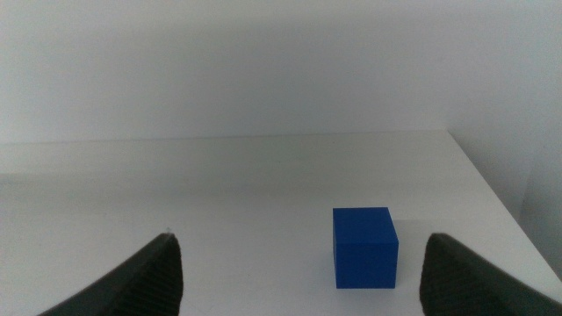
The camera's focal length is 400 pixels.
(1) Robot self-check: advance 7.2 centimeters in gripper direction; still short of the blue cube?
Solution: Yes
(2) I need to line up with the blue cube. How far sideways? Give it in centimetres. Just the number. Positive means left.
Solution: -6
